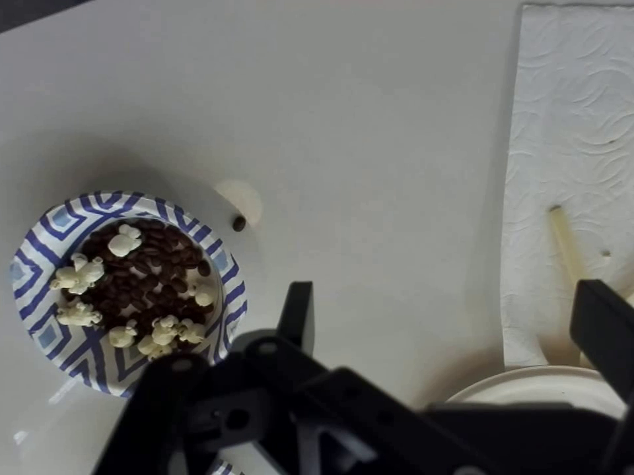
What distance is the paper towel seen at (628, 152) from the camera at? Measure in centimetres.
Approx. 30.4 centimetres

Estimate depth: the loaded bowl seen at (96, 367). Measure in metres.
Approx. 0.360 metres

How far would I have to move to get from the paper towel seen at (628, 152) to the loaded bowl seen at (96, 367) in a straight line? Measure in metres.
Approx. 0.395 metres

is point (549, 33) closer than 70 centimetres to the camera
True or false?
True

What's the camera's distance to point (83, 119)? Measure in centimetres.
Approx. 33.0 centimetres

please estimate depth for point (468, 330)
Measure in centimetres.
Approx. 35.3 centimetres

